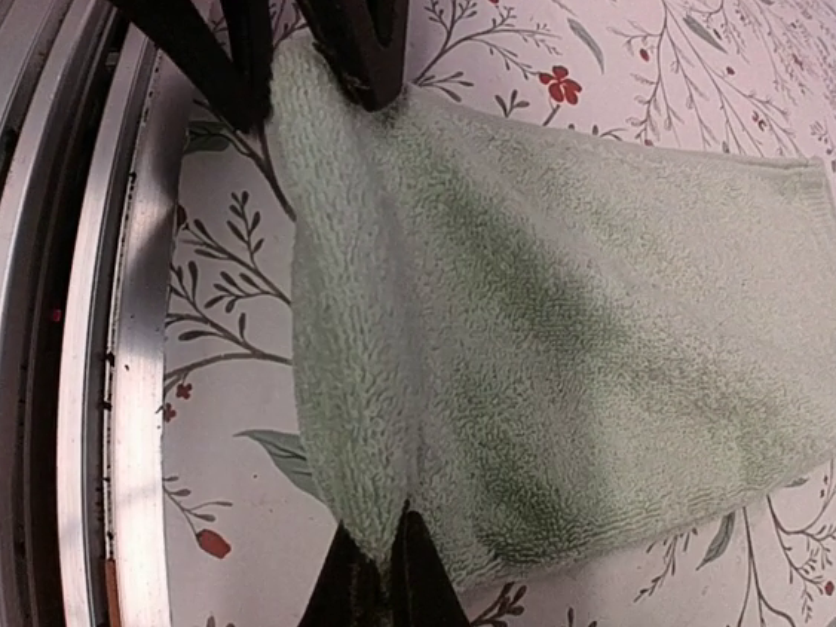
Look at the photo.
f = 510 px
### The sage green towel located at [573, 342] right of the gripper? Yes or no?
yes

### How far does the TCP still need to travel forward to reach the level of the sage green towel?
0.045 m

### Am I supposed to move up or down in my camera frame to point at the sage green towel?
up

